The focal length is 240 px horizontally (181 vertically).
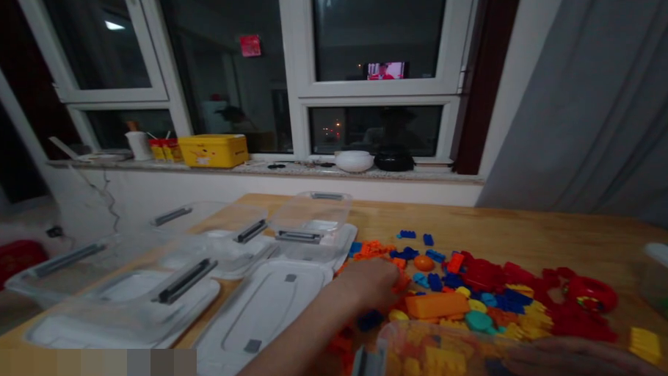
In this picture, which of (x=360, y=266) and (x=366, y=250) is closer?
(x=360, y=266)

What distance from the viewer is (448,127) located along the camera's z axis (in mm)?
827

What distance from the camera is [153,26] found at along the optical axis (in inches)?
32.72

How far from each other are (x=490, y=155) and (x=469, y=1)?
0.61 metres

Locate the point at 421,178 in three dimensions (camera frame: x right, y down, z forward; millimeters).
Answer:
(301, -48, 803)

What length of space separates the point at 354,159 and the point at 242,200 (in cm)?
45.2

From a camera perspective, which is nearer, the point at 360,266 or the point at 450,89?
the point at 360,266

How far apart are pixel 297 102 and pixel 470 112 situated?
613 millimetres

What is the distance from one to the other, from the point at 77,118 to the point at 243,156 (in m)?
0.91

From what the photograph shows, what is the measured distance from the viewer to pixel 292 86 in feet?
2.79

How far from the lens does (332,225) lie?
2.264ft

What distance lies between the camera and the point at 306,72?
31.56 inches

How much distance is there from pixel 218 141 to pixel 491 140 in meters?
0.93

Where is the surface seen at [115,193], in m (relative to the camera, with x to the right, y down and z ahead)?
(-1.008, 0.029, 1.118)

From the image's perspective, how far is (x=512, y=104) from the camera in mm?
621

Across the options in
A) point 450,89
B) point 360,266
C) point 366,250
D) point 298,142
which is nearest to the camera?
point 360,266

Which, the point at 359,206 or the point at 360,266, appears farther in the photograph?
the point at 359,206

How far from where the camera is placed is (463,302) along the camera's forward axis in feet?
1.33

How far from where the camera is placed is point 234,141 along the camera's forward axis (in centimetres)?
89.8

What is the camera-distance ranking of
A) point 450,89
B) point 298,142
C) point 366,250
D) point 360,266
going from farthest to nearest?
point 298,142, point 450,89, point 366,250, point 360,266

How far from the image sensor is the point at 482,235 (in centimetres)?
66.7

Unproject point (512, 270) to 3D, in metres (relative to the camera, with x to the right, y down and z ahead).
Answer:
(0.364, 0.221, 0.498)

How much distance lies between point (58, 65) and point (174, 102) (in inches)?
25.43
